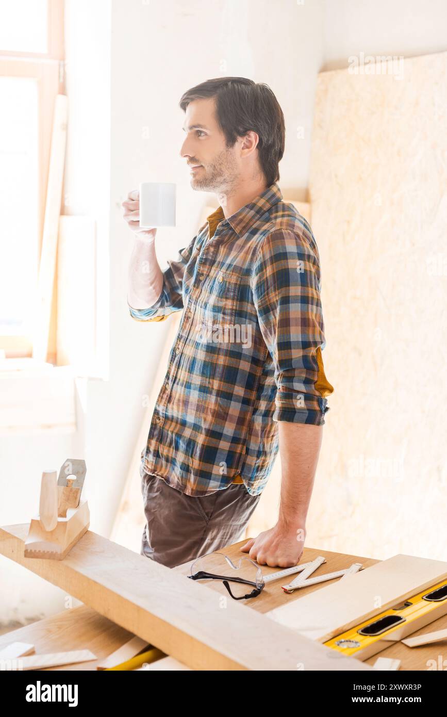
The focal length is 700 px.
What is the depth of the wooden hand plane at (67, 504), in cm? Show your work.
Opposite edges: (76, 459), (50, 559)
Real size ≈ 17.0 cm
Size in pixels = sqrt((76 - 50)^2 + (559 - 459)^2) = 103 px
Distance from the camera = focal length * real size / size in pixels = 700 * 17.0 / 103 = 115.5 cm
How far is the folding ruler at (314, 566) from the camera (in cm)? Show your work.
Opposite edges: (282, 587), (362, 564)
Real size ≈ 15.3 cm
Size in pixels = sqrt((362 - 282)^2 + (587 - 564)^2) = 83 px
Distance from the camera = focal length * real size / size in pixels = 700 * 15.3 / 83 = 129.0 cm
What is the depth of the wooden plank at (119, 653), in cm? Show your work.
Opposite edges: (99, 669), (141, 639)
Real size ≈ 7.4 cm
Size in pixels = sqrt((141 - 99)^2 + (669 - 639)^2) = 52 px
Distance from the camera = focal length * real size / size in pixels = 700 * 7.4 / 52 = 99.6 cm
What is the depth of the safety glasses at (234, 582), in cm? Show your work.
Opposite edges: (194, 561), (261, 592)
Real size ≈ 13.7 cm
Size in pixels = sqrt((261 - 194)^2 + (592 - 561)^2) = 74 px
Distance from the camera = focal length * real size / size in pixels = 700 * 13.7 / 74 = 129.6 cm
